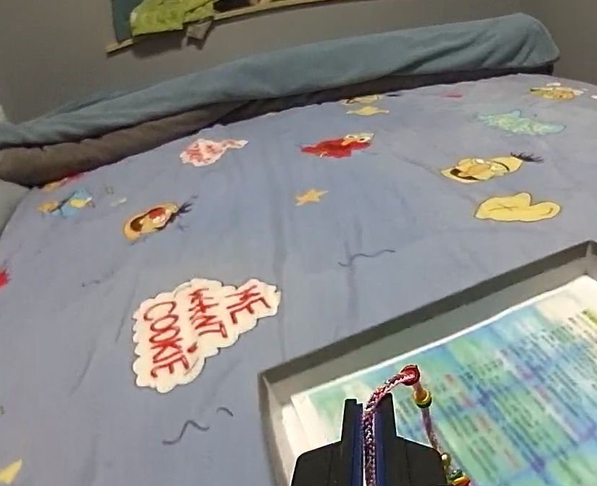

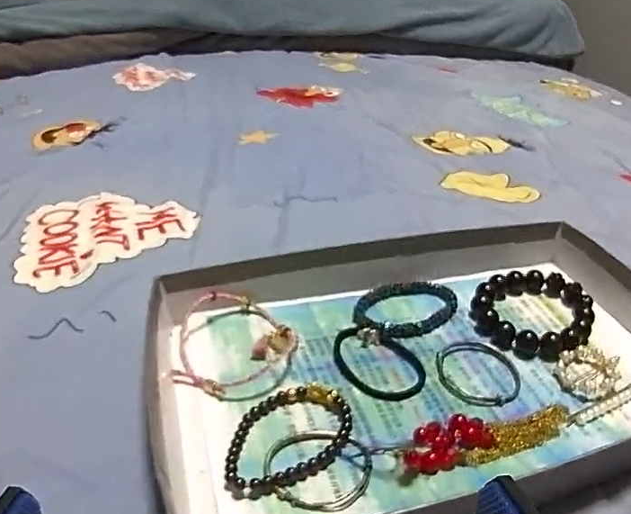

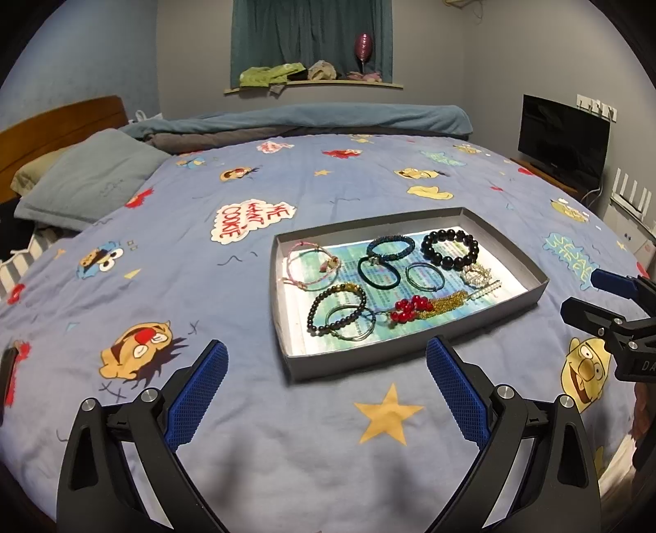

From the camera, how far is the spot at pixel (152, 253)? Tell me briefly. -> Approximately 34.8 cm.
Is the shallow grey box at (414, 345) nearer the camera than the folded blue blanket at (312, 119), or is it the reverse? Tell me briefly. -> The shallow grey box is nearer the lens.
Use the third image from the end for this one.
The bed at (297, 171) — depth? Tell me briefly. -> Its depth is about 71.7 cm.
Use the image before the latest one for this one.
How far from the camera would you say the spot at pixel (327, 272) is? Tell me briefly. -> Depth: 35.0 cm.
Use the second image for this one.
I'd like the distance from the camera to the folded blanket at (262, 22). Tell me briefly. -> Roughly 114.3 cm.
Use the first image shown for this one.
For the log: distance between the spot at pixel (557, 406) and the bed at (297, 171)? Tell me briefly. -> 55.5 cm or so.
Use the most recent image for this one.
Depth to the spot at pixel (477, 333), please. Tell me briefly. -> The spot at pixel (477, 333) sits about 21.1 cm away.
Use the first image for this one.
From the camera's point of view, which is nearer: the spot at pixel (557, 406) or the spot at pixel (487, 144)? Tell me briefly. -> The spot at pixel (557, 406) is nearer the lens.
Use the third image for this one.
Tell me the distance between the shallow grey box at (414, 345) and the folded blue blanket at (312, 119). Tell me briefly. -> I'd say 114.7 cm.
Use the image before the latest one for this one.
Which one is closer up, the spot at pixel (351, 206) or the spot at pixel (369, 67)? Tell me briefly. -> The spot at pixel (351, 206) is closer to the camera.
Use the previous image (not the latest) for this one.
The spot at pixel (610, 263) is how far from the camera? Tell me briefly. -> Close to 34.2 cm.
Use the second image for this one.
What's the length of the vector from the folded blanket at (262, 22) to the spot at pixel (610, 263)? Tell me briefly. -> Just about 100.3 cm.
